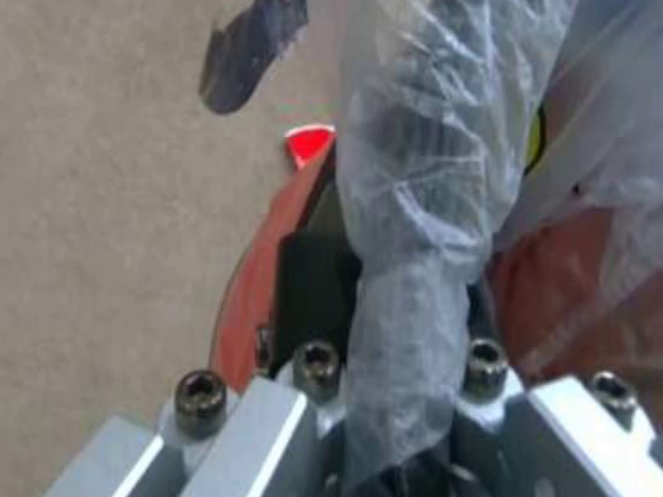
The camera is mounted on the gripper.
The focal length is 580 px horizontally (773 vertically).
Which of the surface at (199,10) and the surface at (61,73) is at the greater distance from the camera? the surface at (199,10)
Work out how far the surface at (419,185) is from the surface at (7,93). 59.3 cm
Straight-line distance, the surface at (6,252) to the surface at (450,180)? 52.0 cm
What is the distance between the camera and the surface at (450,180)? 9.6 cm
